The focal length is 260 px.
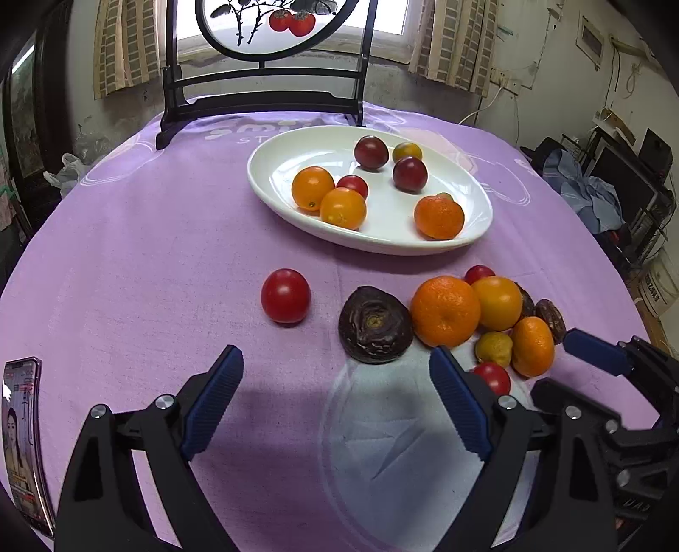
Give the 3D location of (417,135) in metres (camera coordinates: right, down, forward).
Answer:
(0.147, -0.258, 0.400)

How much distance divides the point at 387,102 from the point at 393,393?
3.689 feet

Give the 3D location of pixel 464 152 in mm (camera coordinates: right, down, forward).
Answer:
(233, -229, 389)

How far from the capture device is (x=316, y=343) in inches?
6.14

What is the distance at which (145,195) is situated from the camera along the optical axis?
0.754 feet

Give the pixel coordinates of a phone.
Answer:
(23, 442)

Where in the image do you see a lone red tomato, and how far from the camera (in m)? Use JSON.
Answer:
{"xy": [284, 296], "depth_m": 0.146}

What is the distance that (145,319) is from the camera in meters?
0.145

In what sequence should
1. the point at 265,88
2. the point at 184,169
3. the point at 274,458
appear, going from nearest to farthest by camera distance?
the point at 274,458 → the point at 184,169 → the point at 265,88

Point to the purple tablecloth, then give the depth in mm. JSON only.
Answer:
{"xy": [149, 263], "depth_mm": 174}

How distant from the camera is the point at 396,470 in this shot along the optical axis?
0.110 metres

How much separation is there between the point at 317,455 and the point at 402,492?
51mm

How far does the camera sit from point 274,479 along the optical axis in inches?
3.99

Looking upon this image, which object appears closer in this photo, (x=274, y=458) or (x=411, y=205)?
(x=274, y=458)

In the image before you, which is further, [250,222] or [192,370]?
[250,222]

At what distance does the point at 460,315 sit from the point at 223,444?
149 mm

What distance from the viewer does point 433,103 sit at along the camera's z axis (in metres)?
0.884

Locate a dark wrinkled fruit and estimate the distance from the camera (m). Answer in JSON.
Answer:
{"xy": [376, 325], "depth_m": 0.147}

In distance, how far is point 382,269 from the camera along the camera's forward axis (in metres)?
0.199

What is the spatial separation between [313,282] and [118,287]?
160 millimetres

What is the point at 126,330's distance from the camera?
13.6 cm
